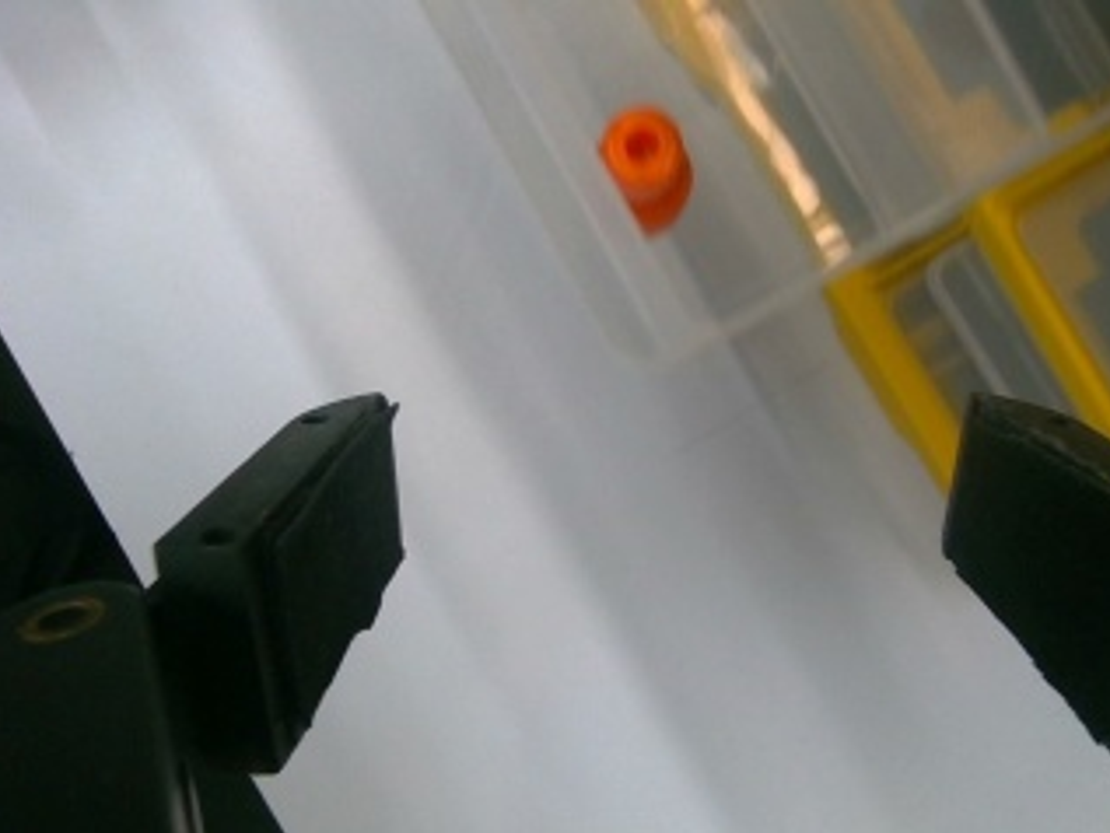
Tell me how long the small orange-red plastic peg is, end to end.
1.8 in.
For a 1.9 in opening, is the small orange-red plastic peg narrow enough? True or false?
True.
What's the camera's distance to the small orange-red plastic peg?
10.9 in.
